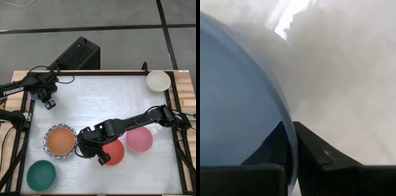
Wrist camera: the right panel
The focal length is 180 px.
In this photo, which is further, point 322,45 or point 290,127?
point 322,45

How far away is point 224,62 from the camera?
103mm

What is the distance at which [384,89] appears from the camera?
0.154m

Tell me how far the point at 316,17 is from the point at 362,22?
3.4 cm

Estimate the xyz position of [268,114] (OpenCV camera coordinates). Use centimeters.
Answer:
(-1.9, 1.1, 11.3)

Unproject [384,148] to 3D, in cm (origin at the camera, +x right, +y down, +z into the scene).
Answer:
(7.7, 4.5, 16.9)

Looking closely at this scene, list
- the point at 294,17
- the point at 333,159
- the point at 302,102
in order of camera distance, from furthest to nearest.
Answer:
the point at 302,102 → the point at 294,17 → the point at 333,159

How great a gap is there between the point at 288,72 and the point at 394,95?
88mm

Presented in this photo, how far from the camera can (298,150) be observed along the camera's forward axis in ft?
0.277

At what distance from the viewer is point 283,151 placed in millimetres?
69

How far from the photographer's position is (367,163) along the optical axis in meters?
0.175

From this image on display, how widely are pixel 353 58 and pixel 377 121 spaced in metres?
0.059

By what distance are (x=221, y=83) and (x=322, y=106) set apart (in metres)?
0.088

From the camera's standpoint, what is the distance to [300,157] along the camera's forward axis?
0.275 feet

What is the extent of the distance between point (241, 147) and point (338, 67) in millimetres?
99

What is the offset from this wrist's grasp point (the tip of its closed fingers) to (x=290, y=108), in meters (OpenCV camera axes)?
(-0.003, -0.011, 0.051)

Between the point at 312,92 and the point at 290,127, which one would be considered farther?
the point at 312,92

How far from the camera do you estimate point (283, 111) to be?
0.081 m

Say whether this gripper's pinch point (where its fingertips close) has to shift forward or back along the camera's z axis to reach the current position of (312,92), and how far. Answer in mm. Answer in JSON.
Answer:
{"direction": "forward", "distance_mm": 46}

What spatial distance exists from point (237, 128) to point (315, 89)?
0.073 meters

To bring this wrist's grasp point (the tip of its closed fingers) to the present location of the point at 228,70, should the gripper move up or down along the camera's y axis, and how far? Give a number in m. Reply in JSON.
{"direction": "up", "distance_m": 0.037}

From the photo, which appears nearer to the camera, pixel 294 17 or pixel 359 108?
pixel 294 17

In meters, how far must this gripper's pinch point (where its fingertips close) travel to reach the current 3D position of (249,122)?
0.029

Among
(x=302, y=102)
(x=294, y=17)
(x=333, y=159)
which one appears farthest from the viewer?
(x=302, y=102)

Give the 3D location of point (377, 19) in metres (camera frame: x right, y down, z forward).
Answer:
(0.058, -0.058, 0.139)

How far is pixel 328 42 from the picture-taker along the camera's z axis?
0.144 m

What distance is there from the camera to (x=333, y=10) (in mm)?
137
